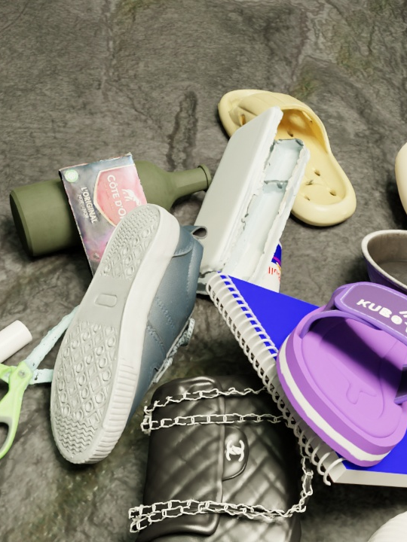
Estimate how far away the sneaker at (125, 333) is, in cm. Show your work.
Opposite edges: (177, 220), (62, 456)
Real span across the view ≈ 22.9 cm
Span in pixels = √((177 - 62)² + (456 - 220)²) = 263 px
Focal length ≈ 690 px
Distance = focal length × real span / span in pixels = 690 × 22.9 / 263 = 60.1 cm
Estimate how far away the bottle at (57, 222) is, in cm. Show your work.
Opposite edges: (15, 225), (210, 170)
Real span across the view ≈ 21.3 cm
Span in pixels = √((210 - 15)² + (225 - 170)²) = 203 px
Distance = focal length × real span / span in pixels = 690 × 21.3 / 203 = 72.4 cm
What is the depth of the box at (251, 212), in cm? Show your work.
Opposite edges: (271, 107), (232, 276)
Real span across the view ≈ 18.3 cm
Span in pixels = √((271 - 232)² + (276 - 107)²) = 173 px
Distance = focal length × real span / span in pixels = 690 × 18.3 / 173 = 73.0 cm
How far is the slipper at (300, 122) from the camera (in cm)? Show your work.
Opposite edges: (236, 89), (345, 221)
Real span across the view ≈ 20.6 cm
Span in pixels = √((345 - 236)² + (221 - 89)²) = 171 px
Distance = focal length × real span / span in pixels = 690 × 20.6 / 171 = 83.1 cm
